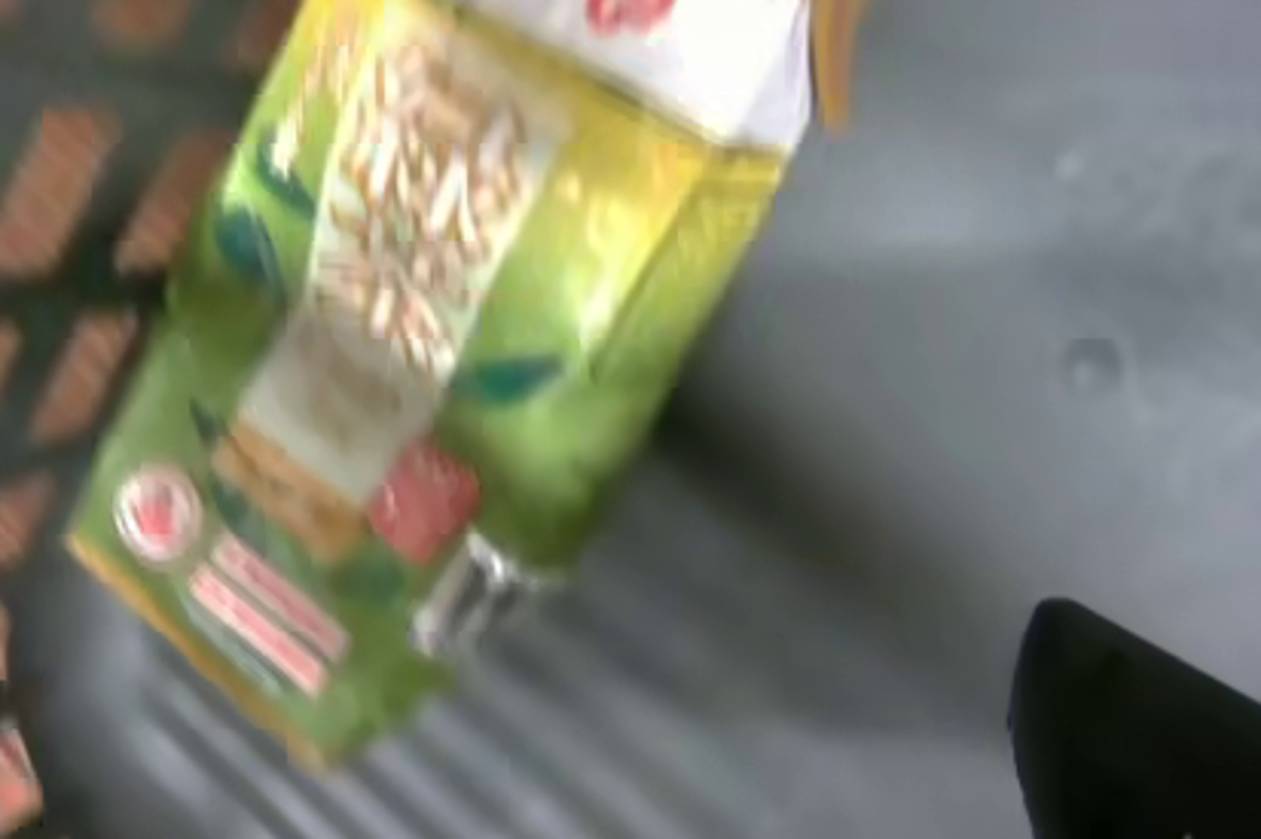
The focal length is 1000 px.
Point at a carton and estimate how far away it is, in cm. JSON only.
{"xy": [483, 212], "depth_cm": 11.7}
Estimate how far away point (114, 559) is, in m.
0.152
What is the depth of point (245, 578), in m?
0.143
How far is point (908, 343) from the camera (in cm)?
14.0
